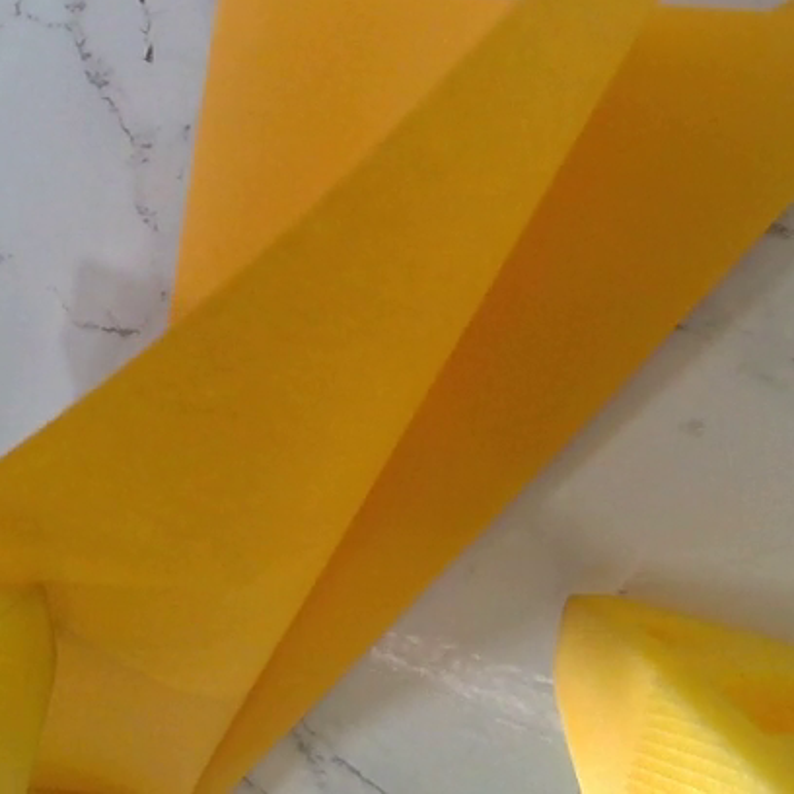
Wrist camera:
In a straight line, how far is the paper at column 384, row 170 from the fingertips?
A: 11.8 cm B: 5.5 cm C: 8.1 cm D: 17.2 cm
B
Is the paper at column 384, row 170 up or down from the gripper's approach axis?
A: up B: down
A
